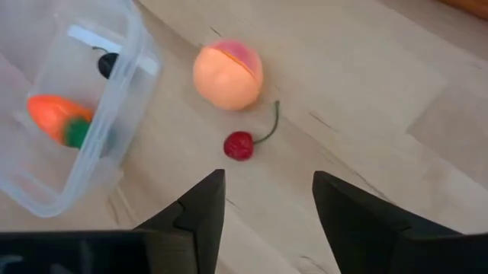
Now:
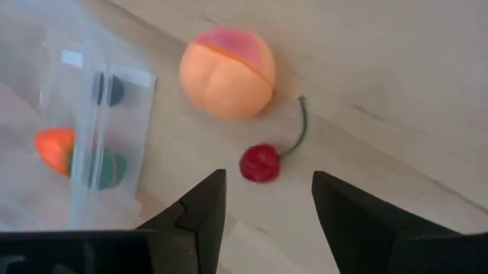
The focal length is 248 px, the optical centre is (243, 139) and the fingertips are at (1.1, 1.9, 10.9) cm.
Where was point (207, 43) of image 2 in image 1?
[222, 49]
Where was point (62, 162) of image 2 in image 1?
[58, 129]
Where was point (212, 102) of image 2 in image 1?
[216, 93]
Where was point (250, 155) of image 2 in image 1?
[233, 139]
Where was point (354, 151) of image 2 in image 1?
[307, 145]
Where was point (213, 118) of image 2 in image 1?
[205, 108]
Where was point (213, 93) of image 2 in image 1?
[218, 86]
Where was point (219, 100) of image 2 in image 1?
[222, 93]
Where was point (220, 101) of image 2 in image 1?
[222, 93]
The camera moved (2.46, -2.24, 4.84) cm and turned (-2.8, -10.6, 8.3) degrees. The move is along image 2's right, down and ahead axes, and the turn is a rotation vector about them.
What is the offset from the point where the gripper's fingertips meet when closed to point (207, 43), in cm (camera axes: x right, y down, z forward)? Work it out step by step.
In image 1: (222, 49)
Lens distortion: small
With the camera's turn undone = (222, 49) rotated by (2.8, 10.6, -8.3) degrees = (254, 36)
Shift in x = 254 - 207 = 47 px
Pixels from centre = 254 - 243 = 11 px
Depth = (focal length × move right - pixels from centre × move ahead) / shift = (248 × 2.46 - 11 × 4.84) / 47 = (610.08 - 53.24) / 47 = 556.84 / 47 = 11.8 cm
Right of the camera = (x - centre x) × depth / focal length = (207 - 243) × 11.8 / 248 = -1.7 cm
Down from the camera = (y - centre y) × depth / focal length = (43 - 139) × 11.8 / 248 = -4.6 cm
Offset = (right, down, depth) - fingertips = (-1.7, -4.6, 11.8) - (1.1, 1.9, 10.9) = (-2.8, -6.5, 0.9) cm
Between the fingers? no
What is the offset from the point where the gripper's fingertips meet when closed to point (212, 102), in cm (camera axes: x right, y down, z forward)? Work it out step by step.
In image 1: (216, 93)
Lens distortion: small
With the camera's turn undone = (216, 93) rotated by (2.8, 10.6, -8.3) degrees = (255, 82)
Shift in x = 255 - 212 = 43 px
Pixels from centre = 255 - 243 = 12 px
Depth = (focal length × move right - pixels from centre × move ahead) / shift = (248 × 2.46 - 12 × 4.84) / 43 = (610.08 - 58.08) / 43 = 552 / 43 = 12.8 cm
Right of the camera = (x - centre x) × depth / focal length = (212 - 243) × 12.8 / 248 = -1.6 cm
Down from the camera = (y - centre y) × depth / focal length = (102 - 139) × 12.8 / 248 = -1.9 cm
Offset = (right, down, depth) - fingertips = (-1.6, -1.9, 12.8) - (1.1, 1.9, 10.9) = (-2.7, -3.8, 1.9) cm
Between the fingers? no
